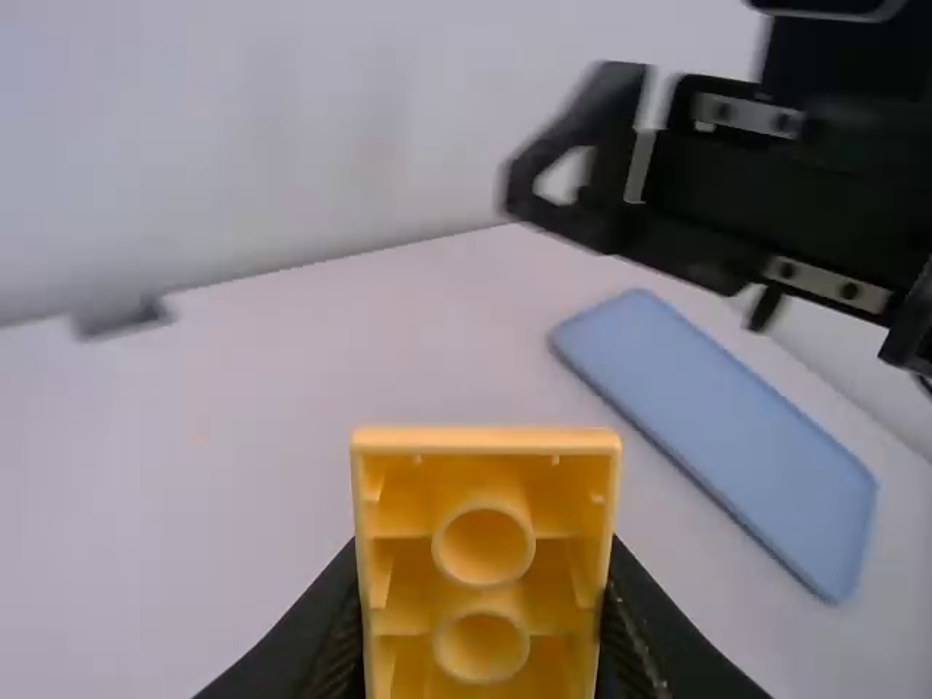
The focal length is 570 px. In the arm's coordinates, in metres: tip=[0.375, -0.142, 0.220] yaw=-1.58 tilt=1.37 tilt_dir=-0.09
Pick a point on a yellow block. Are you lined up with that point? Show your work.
Yellow block: pixel (484, 584)
Where the gripper would land if lowered straight down: (481, 561)
Gap right in the picture ≈ -0.005 m
Gap up in the picture ≈ -0.012 m
Picture right, in the arm's axes = (cos(yaw), sin(yaw)) = (cos(-1.58), sin(-1.58)) = (-0.009, -1.000)
Picture up, in the arm's axes = (-sin(yaw), cos(yaw)) = (1.000, -0.009)
Move = gap right × picture right + gap up × picture up = -0.005 × (-0.009, -1.000) + (-0.012) × (1.000, -0.009) = (-0.012, 0.005) m
Target = tip + move = (0.375, -0.142) + (-0.012, 0.005) = (0.363, -0.137) m
Length of the move = √((-0.012)² + 0.005²) = 0.013 m
Lined up (within 0.02 m)? 0.013 < 0.02, so yes
